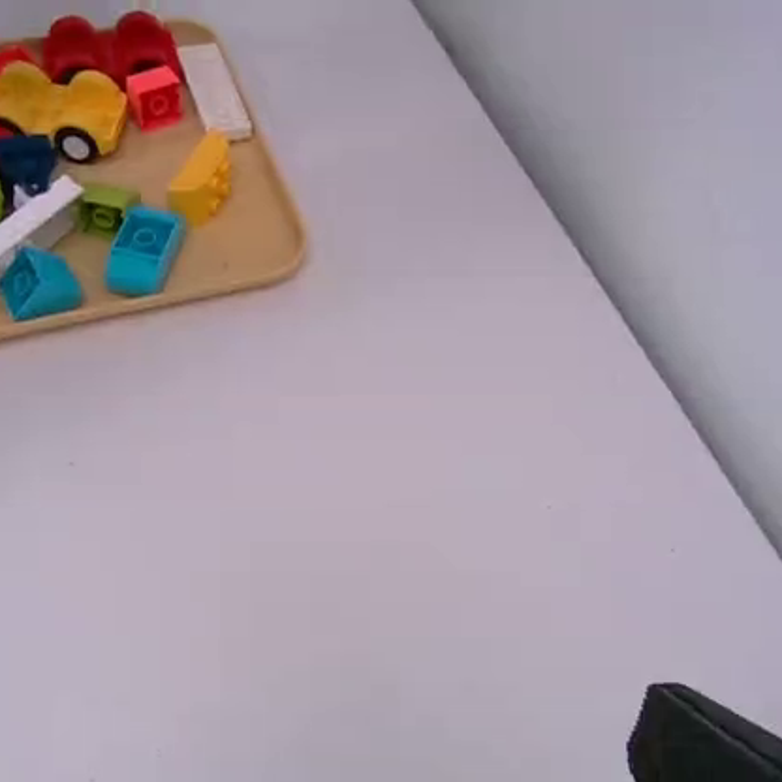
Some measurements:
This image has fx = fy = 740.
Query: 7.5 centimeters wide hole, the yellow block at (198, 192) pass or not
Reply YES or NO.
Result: YES.
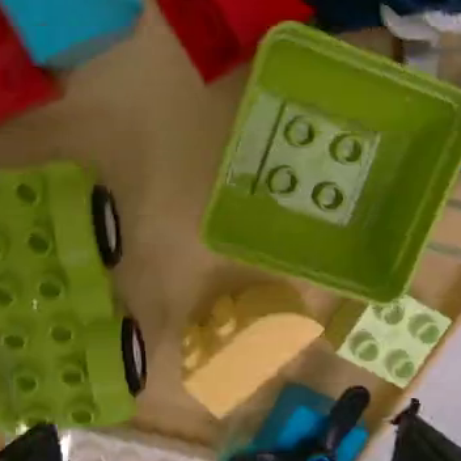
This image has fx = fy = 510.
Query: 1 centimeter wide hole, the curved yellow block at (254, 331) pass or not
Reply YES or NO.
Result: NO.
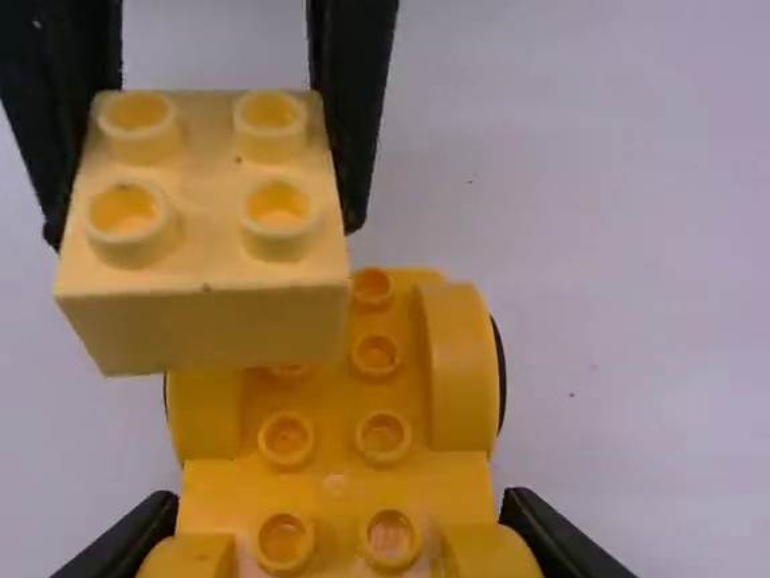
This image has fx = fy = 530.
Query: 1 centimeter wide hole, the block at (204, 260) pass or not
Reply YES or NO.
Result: NO.
